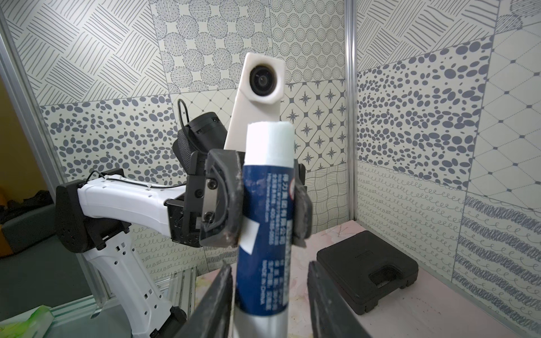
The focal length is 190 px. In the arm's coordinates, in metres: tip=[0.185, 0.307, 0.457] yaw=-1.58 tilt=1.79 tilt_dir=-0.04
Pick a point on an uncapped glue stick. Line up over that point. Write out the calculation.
Uncapped glue stick: pixel (269, 146)
Where the gripper would land: (269, 273)
Gap right in the image ≈ 0.006 m
Gap up in the image ≈ 0.001 m
Image right, in the arm's axes = (cos(yaw), sin(yaw)) = (cos(-1.58), sin(-1.58)) = (-0.009, -1.000)
Image up, in the arm's axes = (-sin(yaw), cos(yaw)) = (1.000, -0.009)
Move = gap right × image right + gap up × image up = 0.006 × (-0.009, -1.000) + 0.001 × (1.000, -0.009) = (0.001, -0.006) m
Target = tip + move = (0.185, 0.307) + (0.001, -0.006) = (0.186, 0.301) m
Distance to move = √(0.001² + (-0.006)²) = 0.006 m
Lined up before the move (within 0.02 m)? 0.006 < 0.02, so yes
